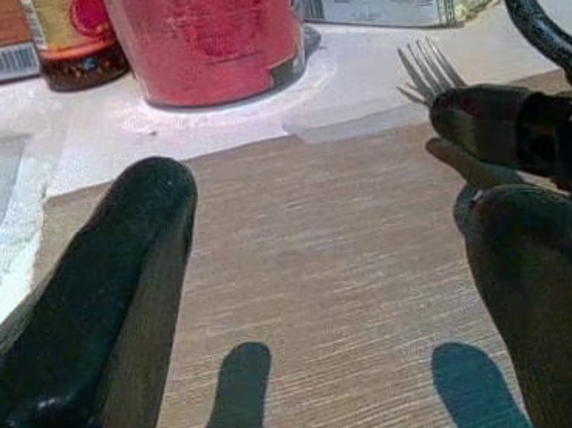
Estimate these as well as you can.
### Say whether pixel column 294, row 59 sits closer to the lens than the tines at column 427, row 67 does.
no

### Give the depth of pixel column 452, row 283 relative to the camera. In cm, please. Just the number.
19.6

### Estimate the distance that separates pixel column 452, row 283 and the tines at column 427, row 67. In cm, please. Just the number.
15.3

